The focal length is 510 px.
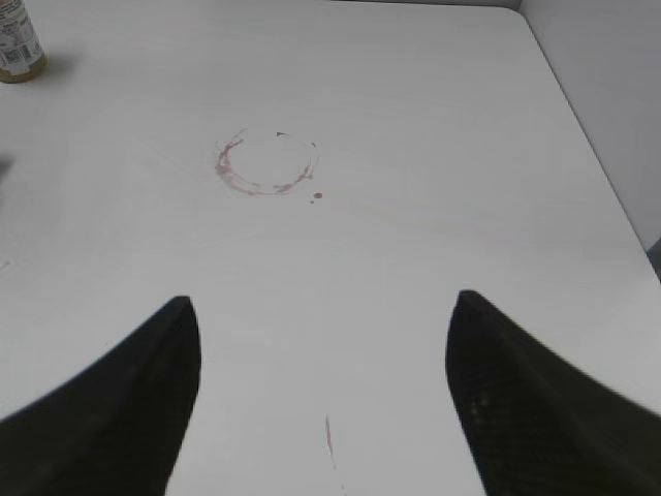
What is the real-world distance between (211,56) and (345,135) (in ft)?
0.597

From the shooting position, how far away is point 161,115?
1.571 ft

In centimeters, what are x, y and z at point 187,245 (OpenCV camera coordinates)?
(-11.1, 1.3, 38.8)

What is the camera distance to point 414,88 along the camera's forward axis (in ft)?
1.750

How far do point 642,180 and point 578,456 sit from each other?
434 mm

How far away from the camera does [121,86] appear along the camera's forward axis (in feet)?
1.644

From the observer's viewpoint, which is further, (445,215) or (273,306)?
(445,215)

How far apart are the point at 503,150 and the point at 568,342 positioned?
0.196m

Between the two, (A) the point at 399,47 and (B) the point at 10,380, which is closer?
(B) the point at 10,380

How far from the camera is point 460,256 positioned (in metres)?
0.400

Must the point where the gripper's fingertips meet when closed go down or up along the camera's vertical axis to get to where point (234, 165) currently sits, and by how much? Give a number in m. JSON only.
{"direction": "up", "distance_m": 0.081}

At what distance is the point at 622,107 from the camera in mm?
457

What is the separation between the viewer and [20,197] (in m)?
0.405

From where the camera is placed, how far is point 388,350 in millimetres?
346

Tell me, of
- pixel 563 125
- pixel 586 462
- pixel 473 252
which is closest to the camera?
pixel 586 462

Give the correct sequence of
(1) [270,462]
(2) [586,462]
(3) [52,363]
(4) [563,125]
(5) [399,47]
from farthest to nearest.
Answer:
(5) [399,47], (4) [563,125], (3) [52,363], (1) [270,462], (2) [586,462]

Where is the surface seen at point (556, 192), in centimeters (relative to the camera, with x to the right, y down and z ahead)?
(19.8, -3.2, 45.2)

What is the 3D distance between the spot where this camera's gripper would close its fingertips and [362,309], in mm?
247

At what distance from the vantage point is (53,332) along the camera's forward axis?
0.338 metres

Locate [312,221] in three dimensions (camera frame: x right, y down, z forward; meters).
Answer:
(-0.017, -0.006, 0.412)

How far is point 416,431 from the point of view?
12.40 inches

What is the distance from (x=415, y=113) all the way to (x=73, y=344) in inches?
14.23

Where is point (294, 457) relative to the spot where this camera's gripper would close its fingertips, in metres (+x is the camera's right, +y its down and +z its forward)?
(-0.021, 0.109, 0.180)

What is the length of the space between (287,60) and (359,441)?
1.305 ft

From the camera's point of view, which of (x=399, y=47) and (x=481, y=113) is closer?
(x=481, y=113)

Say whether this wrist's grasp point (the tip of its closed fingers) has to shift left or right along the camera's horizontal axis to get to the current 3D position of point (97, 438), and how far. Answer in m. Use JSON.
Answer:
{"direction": "left", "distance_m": 0.030}

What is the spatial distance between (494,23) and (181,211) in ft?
1.485
